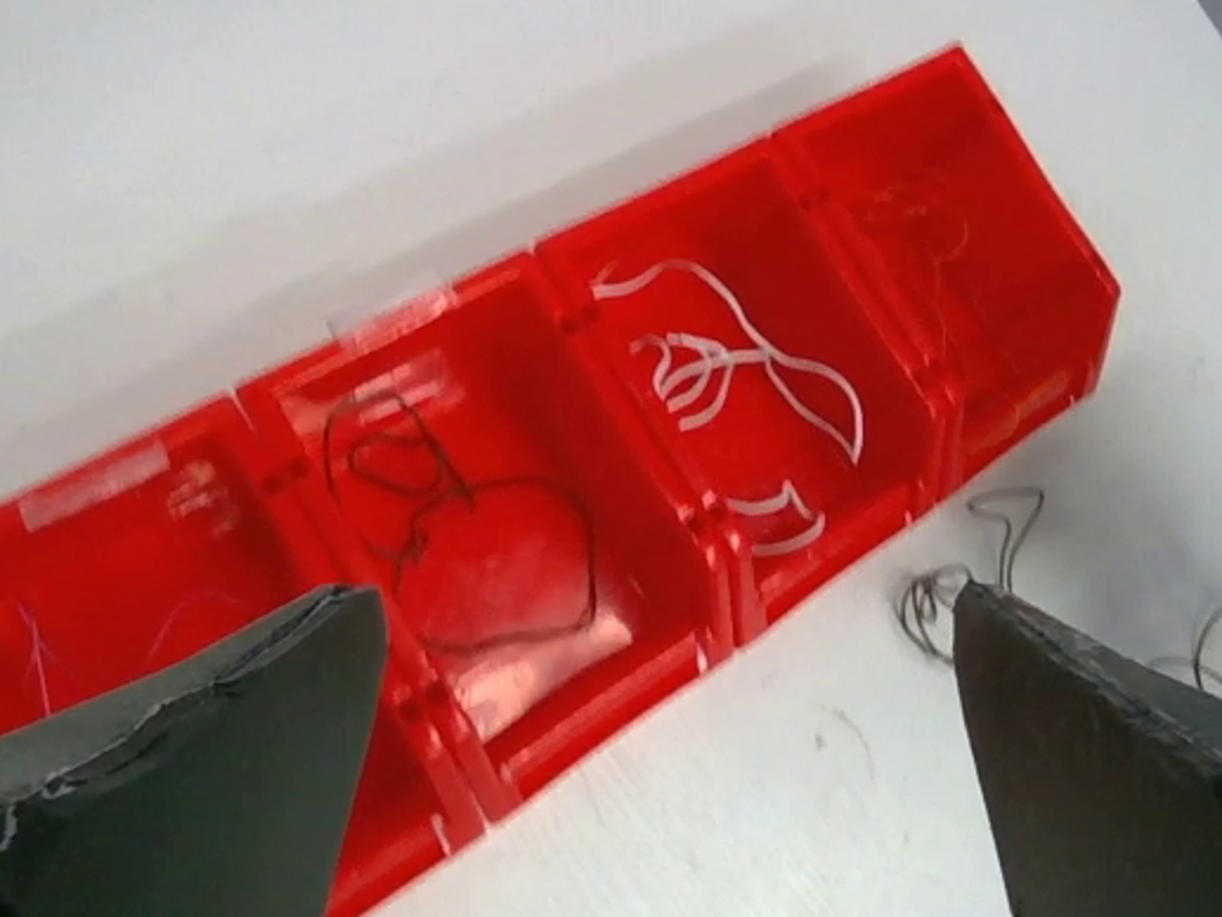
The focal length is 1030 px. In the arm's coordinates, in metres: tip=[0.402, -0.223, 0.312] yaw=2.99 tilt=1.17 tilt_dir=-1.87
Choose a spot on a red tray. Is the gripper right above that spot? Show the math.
Red tray: at (511, 511)
Spot straight below the gripper: (460, 700)
Error right in the image ≈ 0.027 m
Error up in the image ≈ 0.084 m
Image right, in the arm's axes = (cos(yaw), sin(yaw)) = (cos(2.99), sin(2.99)) = (-0.989, 0.151)
Image up, in the arm's axes = (-sin(yaw), cos(yaw)) = (-0.151, -0.989)
Move = error right · image right + error up · image up = 0.027 · (-0.989, 0.151) + 0.084 · (-0.151, -0.989) = (-0.039, -0.079) m
New position = tip + move = (0.402, -0.223) + (-0.039, -0.079) = (0.363, -0.302) m
Distance to move = √((-0.039)² + (-0.079)²) = 0.088 m
Lined up (within 0.02 m)? 0.088 ≥ 0.02, so no
